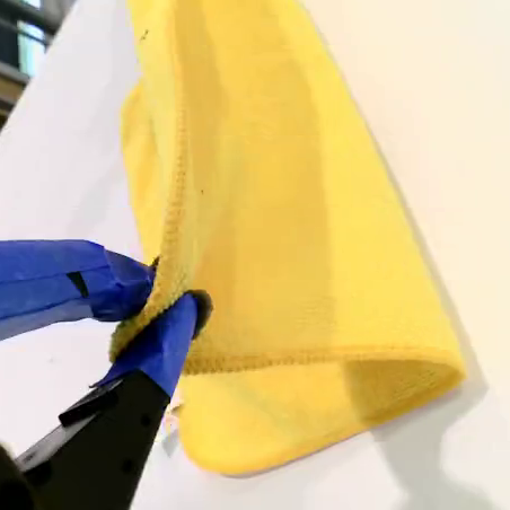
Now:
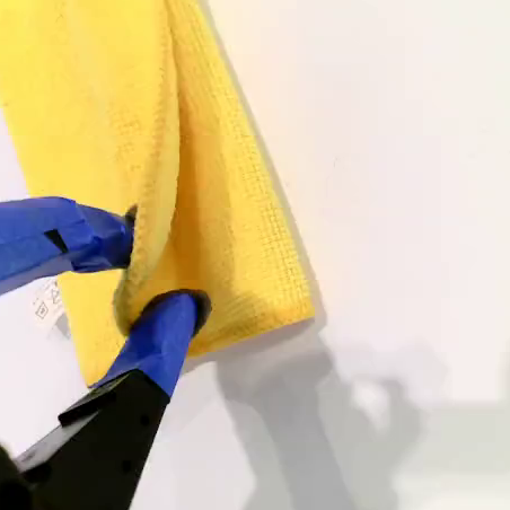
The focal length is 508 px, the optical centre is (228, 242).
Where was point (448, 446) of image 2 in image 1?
out of view
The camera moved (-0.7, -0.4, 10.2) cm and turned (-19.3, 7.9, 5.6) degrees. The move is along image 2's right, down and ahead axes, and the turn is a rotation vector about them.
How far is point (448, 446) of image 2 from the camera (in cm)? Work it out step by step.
Same point in image 1: out of view, so can't triangulate
Estimated depth ≈ 15.1 cm
